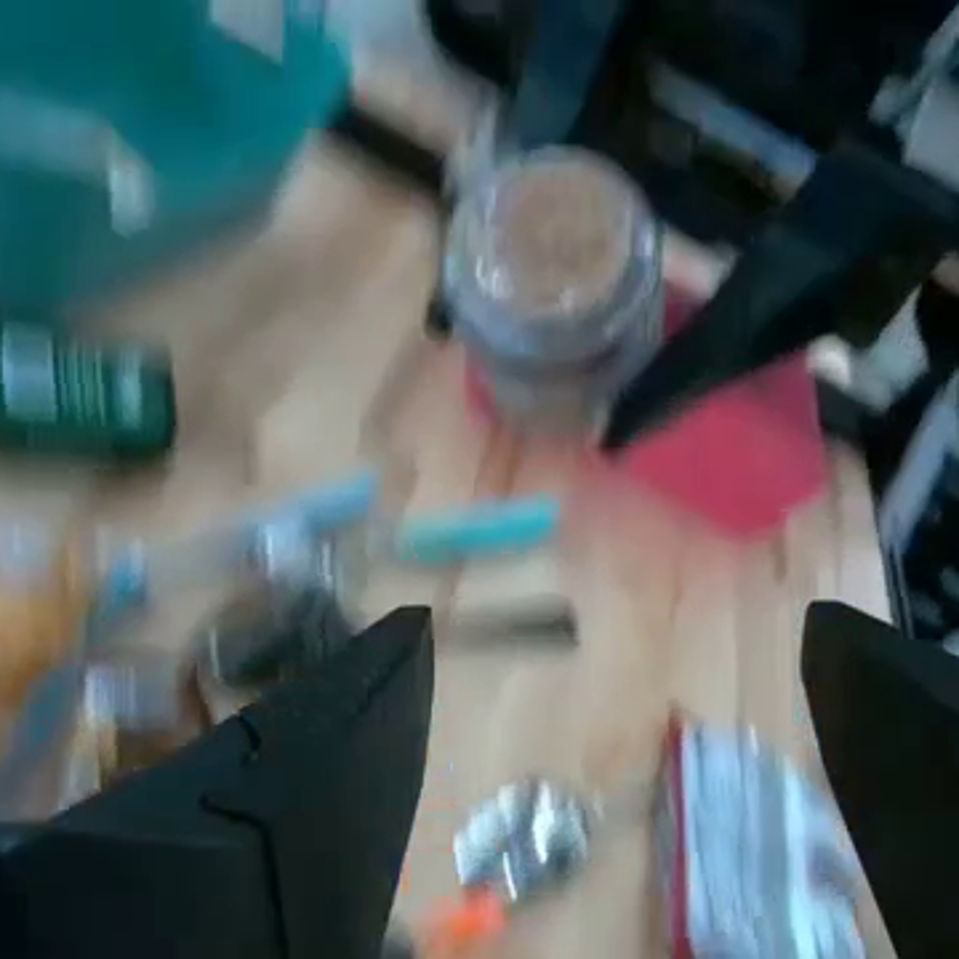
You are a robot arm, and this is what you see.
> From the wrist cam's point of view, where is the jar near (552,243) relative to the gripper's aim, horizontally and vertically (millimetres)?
Slide 9 millimetres left and 44 millimetres up.
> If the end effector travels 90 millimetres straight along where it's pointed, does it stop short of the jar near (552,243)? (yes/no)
No
